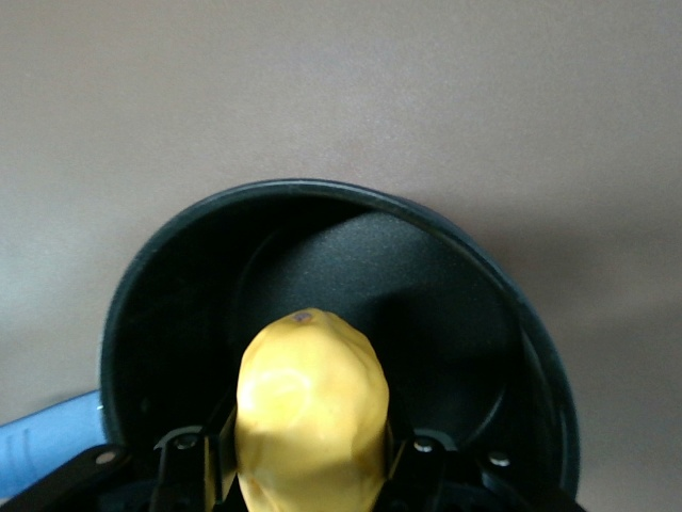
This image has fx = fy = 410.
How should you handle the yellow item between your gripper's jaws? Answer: Keep a firm but gentle grip so that it neither slips nor gets bruised.
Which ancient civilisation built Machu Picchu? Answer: Machu Picchu was built by the Inca civilisation.
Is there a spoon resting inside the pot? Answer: No, there is no spoon in the pot.
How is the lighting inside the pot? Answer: Dim, with dark shadows.
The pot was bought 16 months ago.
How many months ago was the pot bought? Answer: The pot was bought 16 months ago.
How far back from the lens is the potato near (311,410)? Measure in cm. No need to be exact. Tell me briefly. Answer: The camera is 11 cm from the potato near (311,410).
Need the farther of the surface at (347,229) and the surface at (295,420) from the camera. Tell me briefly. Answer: The surface at (347,229) is further away.
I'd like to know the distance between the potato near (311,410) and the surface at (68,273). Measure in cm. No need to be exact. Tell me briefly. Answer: My estimate is 24 cm.
